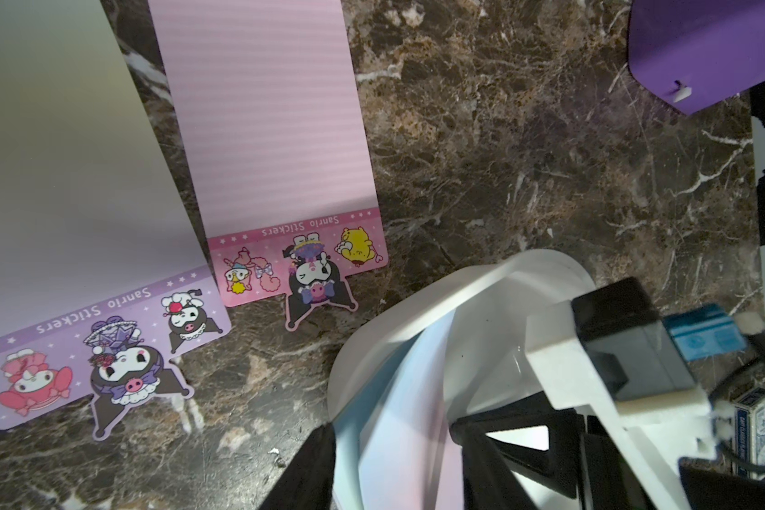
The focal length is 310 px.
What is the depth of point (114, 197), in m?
0.140
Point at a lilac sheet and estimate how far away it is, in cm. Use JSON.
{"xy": [79, 236], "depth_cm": 13.5}
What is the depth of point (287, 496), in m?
0.066
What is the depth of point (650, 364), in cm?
10.3
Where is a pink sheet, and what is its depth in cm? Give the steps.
Pixel: (269, 142)
Endpoints: (190, 172), (364, 132)
Size in the image = sqrt((364 - 190)^2 + (172 - 132)^2) = 179 px
Physical size: about 9.5 cm
Distance = focal length * physical size / size in the image = 310 * 9.5 / 179 = 16.5 cm
